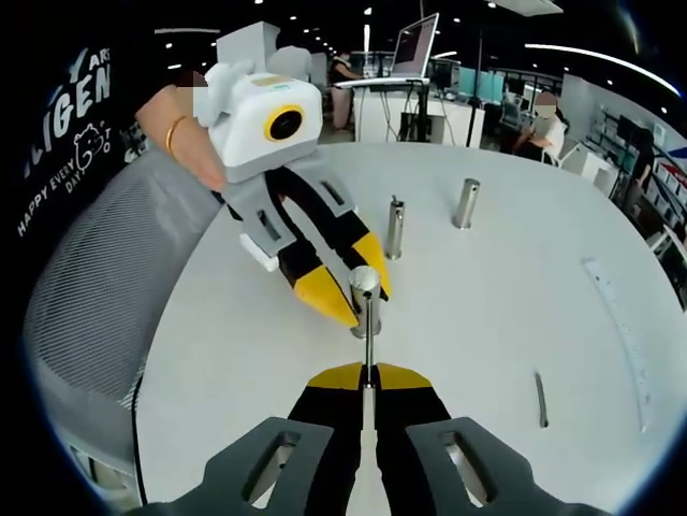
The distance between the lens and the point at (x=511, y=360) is one hundred fifty millimetres.
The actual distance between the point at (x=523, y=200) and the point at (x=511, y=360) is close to three hundred twenty-six millimetres.
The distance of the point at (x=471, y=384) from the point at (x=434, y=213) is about two hundred twenty-four millimetres.
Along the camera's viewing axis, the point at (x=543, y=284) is two hundred two millimetres out.
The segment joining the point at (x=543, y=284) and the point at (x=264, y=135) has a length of three hundred seven millimetres.
